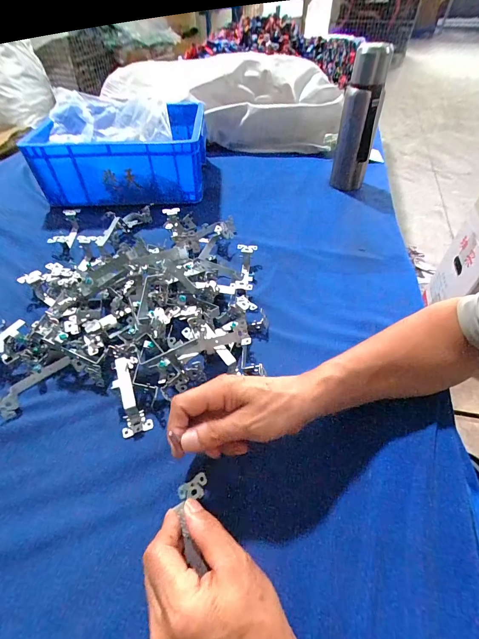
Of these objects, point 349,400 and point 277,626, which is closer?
point 277,626

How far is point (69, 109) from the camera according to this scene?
0.635 m

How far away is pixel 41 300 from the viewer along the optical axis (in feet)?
1.552

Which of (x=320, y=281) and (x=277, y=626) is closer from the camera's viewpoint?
(x=277, y=626)

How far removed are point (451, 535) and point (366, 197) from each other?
58.5 cm

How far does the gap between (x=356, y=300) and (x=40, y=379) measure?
446mm

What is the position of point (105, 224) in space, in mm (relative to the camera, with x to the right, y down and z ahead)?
(-259, -183, 596)

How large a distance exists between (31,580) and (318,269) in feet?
1.656

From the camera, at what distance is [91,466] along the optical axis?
0.325m

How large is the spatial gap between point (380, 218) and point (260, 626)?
62.8 centimetres

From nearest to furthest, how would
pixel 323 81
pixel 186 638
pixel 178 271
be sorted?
pixel 186 638
pixel 178 271
pixel 323 81

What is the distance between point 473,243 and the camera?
3.023 feet

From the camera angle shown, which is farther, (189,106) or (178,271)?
(189,106)

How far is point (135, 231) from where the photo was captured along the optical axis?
59.0 centimetres

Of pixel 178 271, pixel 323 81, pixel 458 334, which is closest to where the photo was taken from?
pixel 458 334

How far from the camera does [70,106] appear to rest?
2.092 feet

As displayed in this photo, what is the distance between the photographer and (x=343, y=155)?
2.550ft

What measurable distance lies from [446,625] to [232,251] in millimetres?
533

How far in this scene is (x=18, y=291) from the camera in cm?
48.3

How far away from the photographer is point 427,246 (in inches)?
65.78

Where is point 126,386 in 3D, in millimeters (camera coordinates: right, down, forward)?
(-129, 77, 352)

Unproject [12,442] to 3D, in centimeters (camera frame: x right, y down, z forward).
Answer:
(-24.9, 13.6, 34.0)

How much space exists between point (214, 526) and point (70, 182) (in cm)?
64.5
